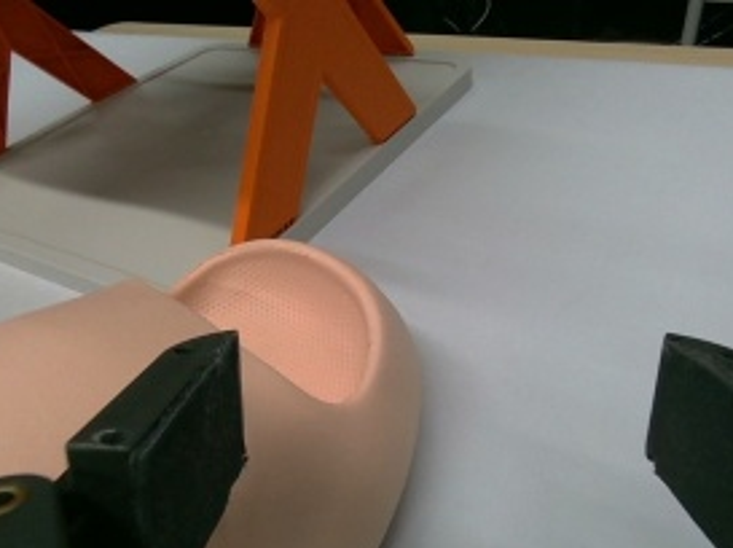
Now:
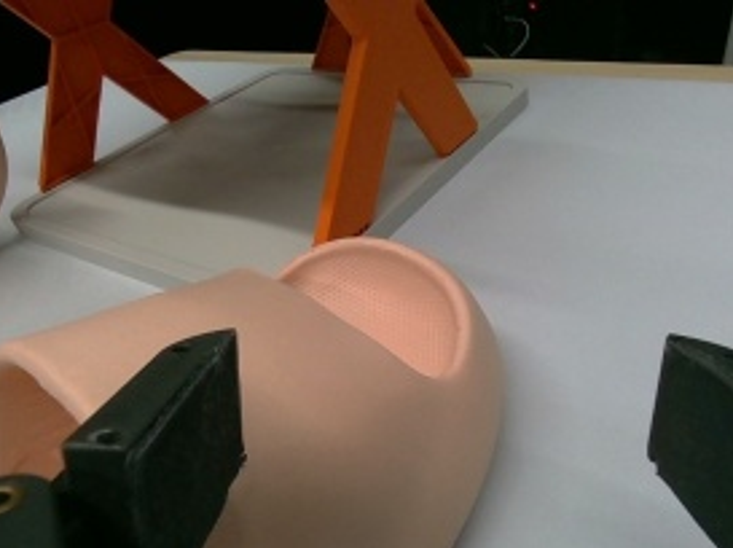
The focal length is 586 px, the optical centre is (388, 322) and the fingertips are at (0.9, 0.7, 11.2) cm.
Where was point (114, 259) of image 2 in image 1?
[20, 257]
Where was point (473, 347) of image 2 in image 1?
[385, 364]
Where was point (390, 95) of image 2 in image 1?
[313, 78]
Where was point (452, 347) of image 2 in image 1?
[362, 365]
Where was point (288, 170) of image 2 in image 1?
[215, 158]
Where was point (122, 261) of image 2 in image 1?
[28, 260]
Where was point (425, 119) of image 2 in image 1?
[355, 104]
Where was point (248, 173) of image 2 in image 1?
[172, 160]
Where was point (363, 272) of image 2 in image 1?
[276, 278]
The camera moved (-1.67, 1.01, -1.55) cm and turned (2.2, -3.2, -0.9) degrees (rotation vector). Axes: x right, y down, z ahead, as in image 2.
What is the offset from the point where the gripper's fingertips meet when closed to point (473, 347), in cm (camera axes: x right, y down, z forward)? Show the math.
In image 1: (385, 364)
Lens distortion: small
Corrected for the turn = (385, 364) rotated by (-2.2, 3.2, 0.9) degrees = (417, 387)
Parallax in x = 417 − 473 = -56 px
Pixels from centre = 417 − 388 = 29 px
Depth = (focal length × move right − pixels from centre × move ahead) ÷ parallax = (586 × (-1.67) − 29 × (-1.55)) ÷ (-56) = (-978.62 − (-44.95)) ÷ (-56) = -933.67 ÷ (-56) = 16.7 cm
Right of the camera = (x − centre x) × depth ÷ focal length = (473 − 388) × 16.7 ÷ 586 = 2.4 cm
Down from the camera = (y − centre y) × depth ÷ focal length = (347 − 322) × 16.7 ÷ 586 = 0.7 cm
From the fingertips = (right, down, depth) − fingertips = (2.4, 0.7, 16.7) − (0.9, 0.7, 11.2) = (1.5, 0.0, 5.5) cm
Would the fingertips close on that exact spot? no
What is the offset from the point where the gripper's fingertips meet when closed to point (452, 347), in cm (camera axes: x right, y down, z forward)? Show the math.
In image 1: (362, 365)
Lens distortion: small
Corrected for the turn = (362, 365) rotated by (-2.2, 3.2, 0.9) degrees = (394, 387)
Parallax in x = 394 − 452 = -58 px
Pixels from centre = 394 − 388 = 6 px
Depth = (focal length × move right − pixels from centre × move ahead) ÷ parallax = (586 × (-1.67) − 6 × (-1.55)) ÷ (-58) = (-978.62 − (-9.3)) ÷ (-58) = -969.32 ÷ (-58) = 16.7 cm
Right of the camera = (x − centre x) × depth ÷ focal length = (452 − 388) × 16.7 ÷ 586 = 1.8 cm
Down from the camera = (y − centre y) × depth ÷ focal length = (347 − 322) × 16.7 ÷ 586 = 0.7 cm
From the fingertips = (right, down, depth) − fingertips = (1.8, 0.7, 16.7) − (0.9, 0.7, 11.2) = (0.9, 0.0, 5.5) cm
Would the fingertips close on that exact spot? no
